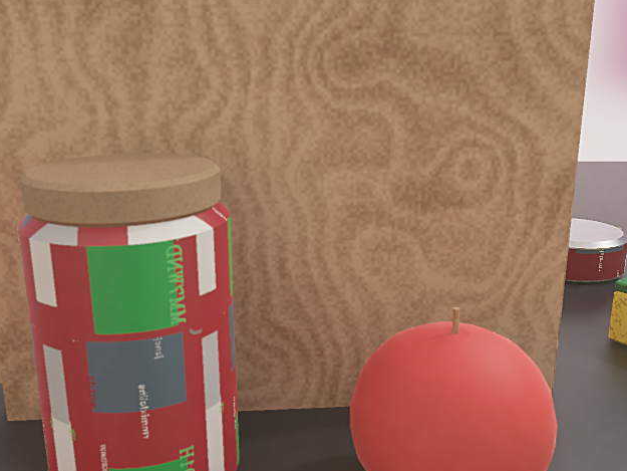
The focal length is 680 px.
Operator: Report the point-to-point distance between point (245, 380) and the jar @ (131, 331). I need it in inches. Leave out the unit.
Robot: 4.7
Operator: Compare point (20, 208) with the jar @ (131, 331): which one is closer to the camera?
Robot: jar @ (131, 331)
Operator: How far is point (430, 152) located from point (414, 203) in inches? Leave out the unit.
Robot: 1.0
